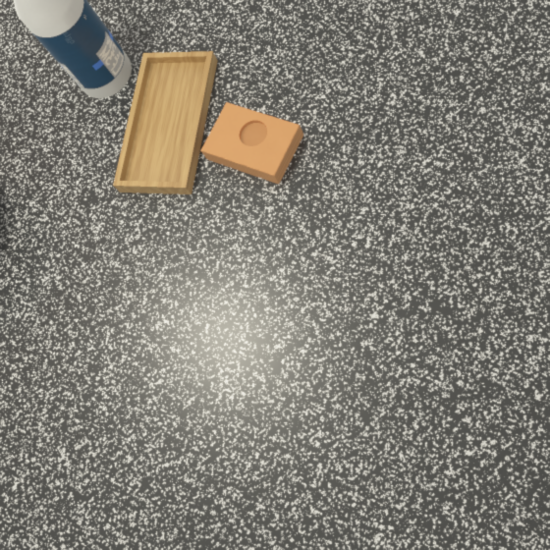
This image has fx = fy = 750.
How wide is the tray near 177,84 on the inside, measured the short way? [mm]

54

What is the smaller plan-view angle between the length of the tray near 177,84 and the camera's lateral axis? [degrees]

81

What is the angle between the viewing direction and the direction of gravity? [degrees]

24

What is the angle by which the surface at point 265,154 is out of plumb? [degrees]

90

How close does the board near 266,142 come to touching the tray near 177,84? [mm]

8

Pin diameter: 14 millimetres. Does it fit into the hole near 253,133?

Yes

